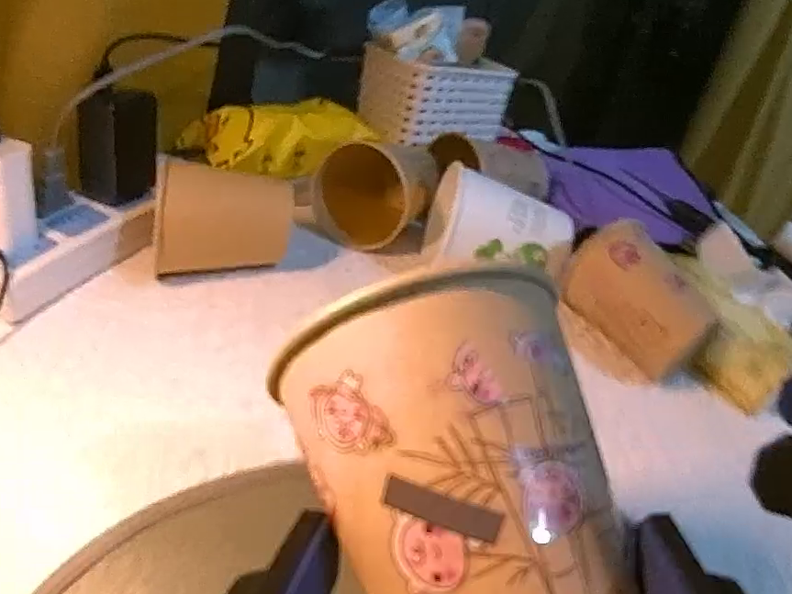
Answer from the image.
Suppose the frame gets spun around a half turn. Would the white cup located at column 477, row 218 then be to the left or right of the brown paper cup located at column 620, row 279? Right.
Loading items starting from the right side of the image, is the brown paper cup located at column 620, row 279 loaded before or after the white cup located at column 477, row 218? Before.
